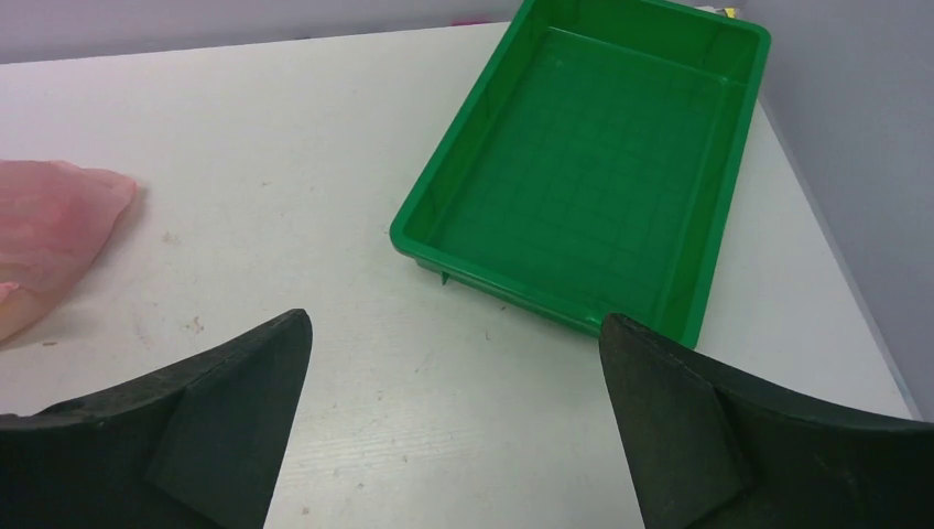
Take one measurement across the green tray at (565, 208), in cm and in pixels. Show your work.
Physical span ≈ 24.6 cm
Opposite edges: (451, 124), (732, 193)
Span in pixels = √((732 - 451)² + (193 - 124)²) = 289 px
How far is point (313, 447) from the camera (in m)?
0.372
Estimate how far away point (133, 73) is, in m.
0.546
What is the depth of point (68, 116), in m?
0.520
